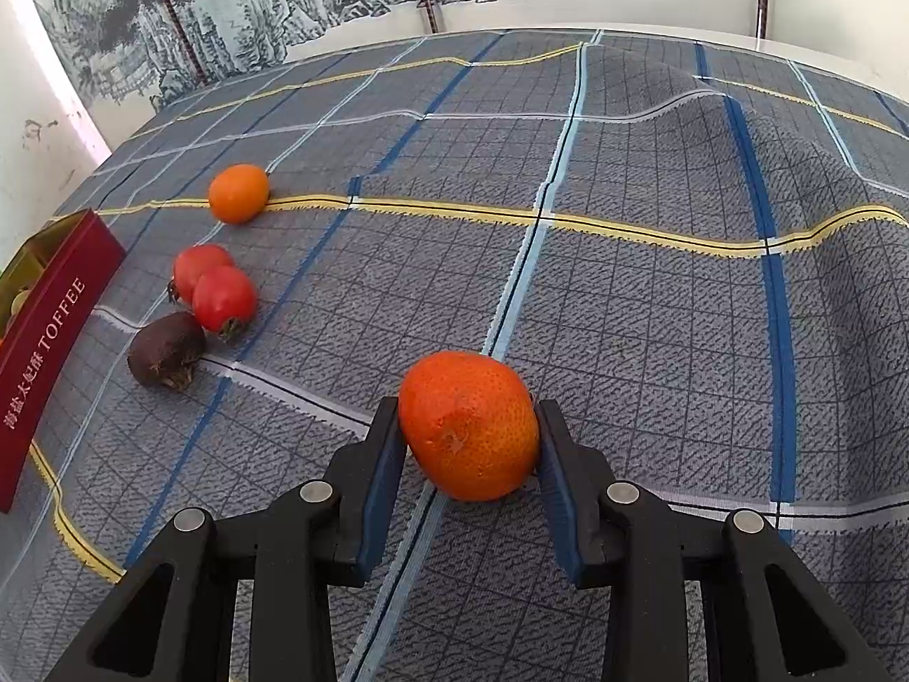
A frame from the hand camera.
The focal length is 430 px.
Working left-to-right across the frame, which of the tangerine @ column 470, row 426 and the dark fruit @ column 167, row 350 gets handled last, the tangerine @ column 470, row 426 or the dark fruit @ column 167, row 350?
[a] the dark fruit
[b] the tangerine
b
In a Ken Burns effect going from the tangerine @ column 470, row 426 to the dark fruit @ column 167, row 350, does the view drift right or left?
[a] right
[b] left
b
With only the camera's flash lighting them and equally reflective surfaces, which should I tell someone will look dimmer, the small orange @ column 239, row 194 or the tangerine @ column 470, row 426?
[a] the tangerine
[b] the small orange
b
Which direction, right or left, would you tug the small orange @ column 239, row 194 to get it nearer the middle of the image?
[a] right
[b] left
a
